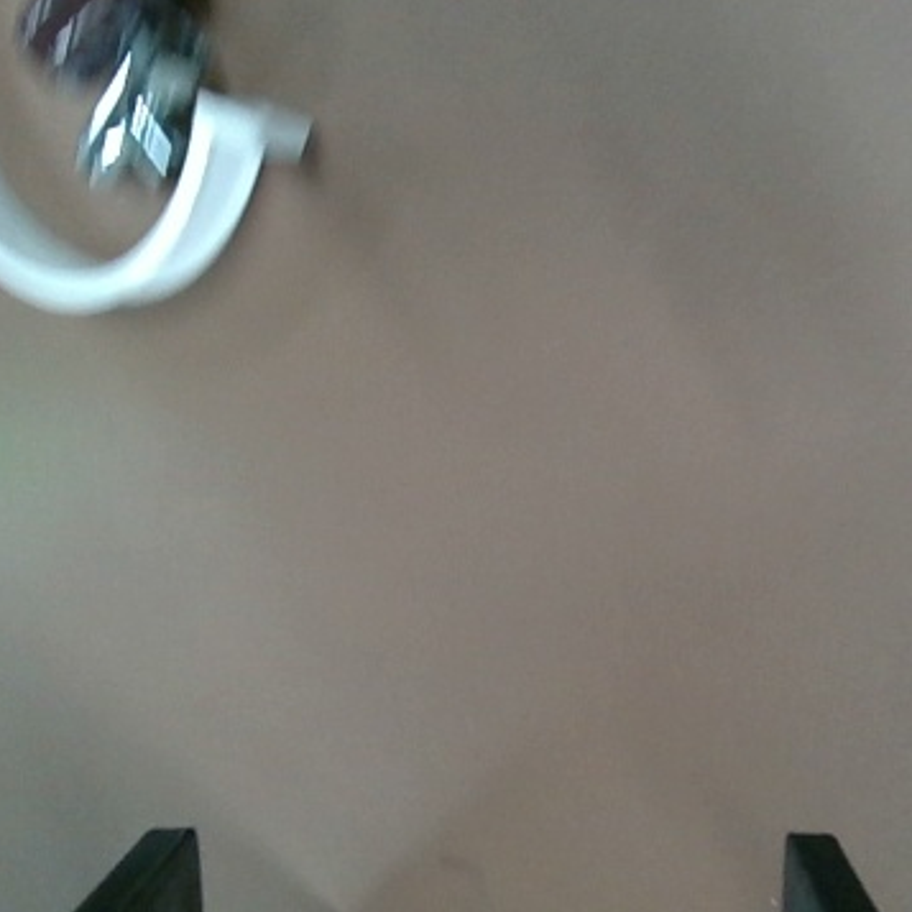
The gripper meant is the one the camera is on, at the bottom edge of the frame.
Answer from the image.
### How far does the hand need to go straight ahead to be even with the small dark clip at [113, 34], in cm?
16.6 cm

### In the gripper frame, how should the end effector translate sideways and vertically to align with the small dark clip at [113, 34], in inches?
left: 5.1 in, up: 7.9 in

